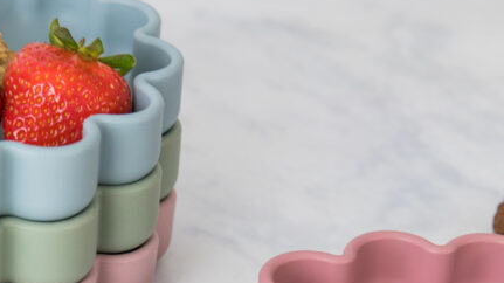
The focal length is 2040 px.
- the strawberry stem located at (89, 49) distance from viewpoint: 0.652 metres
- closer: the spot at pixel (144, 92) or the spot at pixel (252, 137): the spot at pixel (144, 92)
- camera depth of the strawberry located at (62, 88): 0.641 metres
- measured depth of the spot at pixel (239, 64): 0.872 metres
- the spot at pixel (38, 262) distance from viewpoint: 0.639 metres
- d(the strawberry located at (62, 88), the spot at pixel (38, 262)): 0.055 metres
